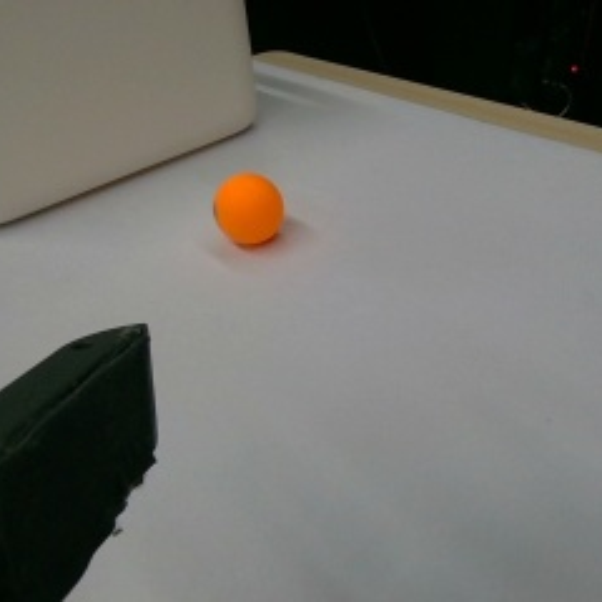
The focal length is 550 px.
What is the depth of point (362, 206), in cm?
34.7
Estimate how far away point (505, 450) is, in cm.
19.9
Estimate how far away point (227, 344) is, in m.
0.254
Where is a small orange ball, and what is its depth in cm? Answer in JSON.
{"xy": [247, 206], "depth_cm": 29.9}
